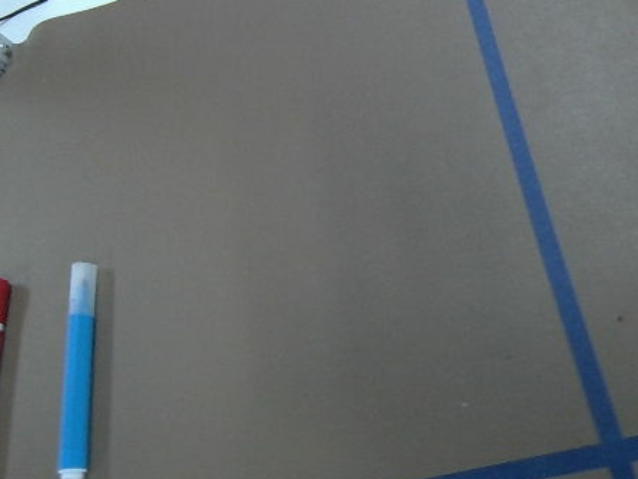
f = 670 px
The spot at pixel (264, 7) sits 47.5 centimeters from the camera.
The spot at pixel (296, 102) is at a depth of 43.3 centimeters.
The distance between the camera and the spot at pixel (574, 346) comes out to 31.1 centimeters.
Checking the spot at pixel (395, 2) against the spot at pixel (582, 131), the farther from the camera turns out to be the spot at pixel (395, 2).
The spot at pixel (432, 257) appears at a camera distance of 35.7 centimeters.
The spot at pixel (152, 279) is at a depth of 43.0 centimeters.
